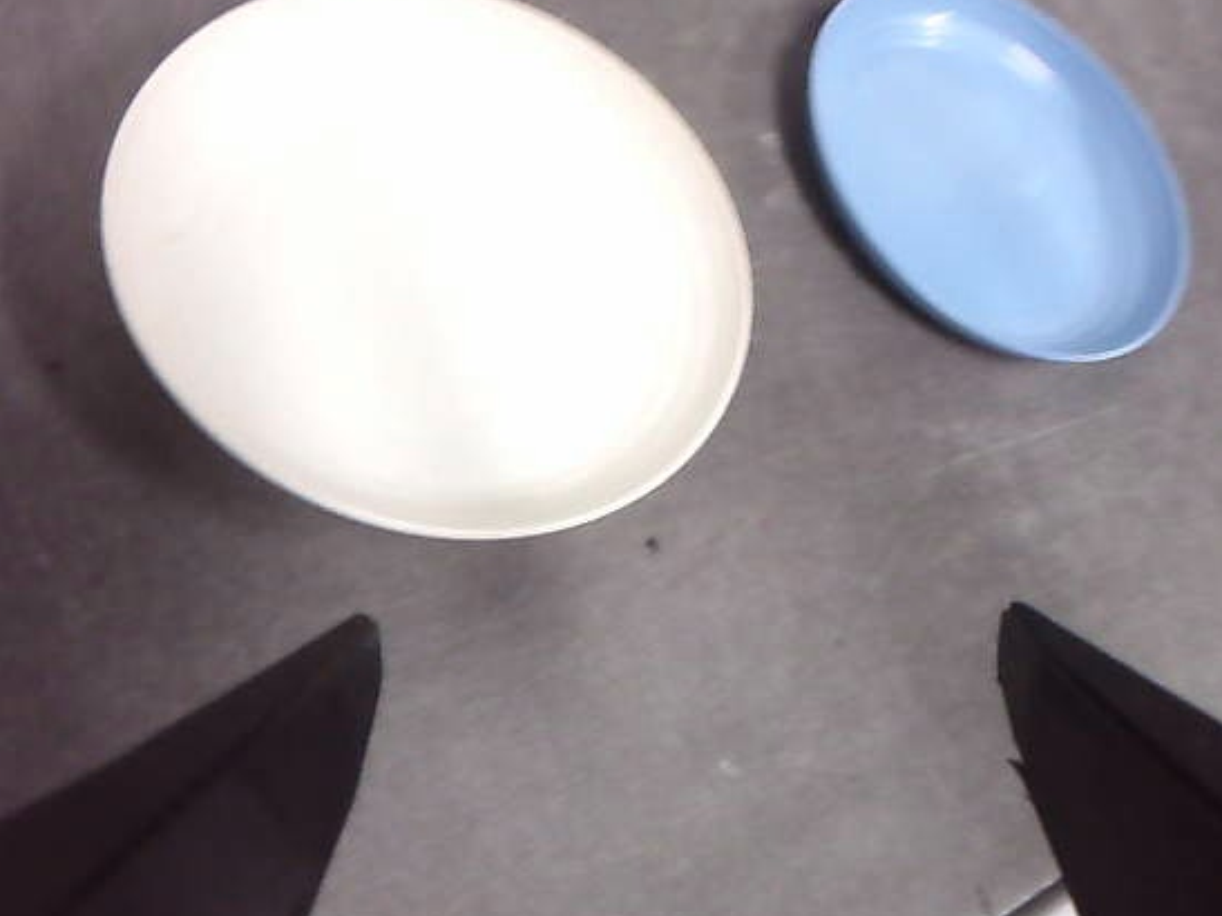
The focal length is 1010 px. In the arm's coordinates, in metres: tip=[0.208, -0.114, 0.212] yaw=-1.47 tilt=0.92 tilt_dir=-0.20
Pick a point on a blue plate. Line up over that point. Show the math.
Blue plate: at (999, 166)
Going straight down, the gripper lands at: (447, 817)
Error right in the picture ≈ 0.221 m
Error up in the picture ≈ 0.290 m
Picture right, in the arm's axes = (cos(yaw), sin(yaw)) = (cos(-1.47), sin(-1.47)) = (0.101, -0.995)
Picture up, in the arm's axes = (-sin(yaw), cos(yaw)) = (0.995, 0.101)
Move = error right × picture right + error up × picture up = 0.221 × (0.101, -0.995) + 0.290 × (0.995, 0.101) = (0.311, -0.191) m
Target = tip + move = (0.208, -0.114) + (0.311, -0.191) = (0.519, -0.305) m
Length of the move = √(0.311² + (-0.191)²) = 0.365 m
Lined up already (within 0.02 m)? 0.365 ≥ 0.02, so no
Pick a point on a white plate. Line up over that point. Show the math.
White plate: at (427, 258)
Going straight down, the gripper lands at: (447, 817)
Error right in the picture ≈ -0.029 m
Error up in the picture ≈ 0.172 m
Picture right, in the arm's axes = (cos(yaw), sin(yaw)) = (cos(-1.47), sin(-1.47)) = (0.101, -0.995)
Picture up, in the arm's axes = (-sin(yaw), cos(yaw)) = (0.995, 0.101)
Move = error right × picture right + error up × picture up = -0.029 × (0.101, -0.995) + 0.172 × (0.995, 0.101) = (0.168, 0.046) m
Target = tip + move = (0.208, -0.114) + (0.168, 0.046) = (0.376, -0.068) m
Length of the move = √(0.168² + 0.046²) = 0.174 m
Lined up already (within 0.02 m)? 0.174 ≥ 0.02, so no
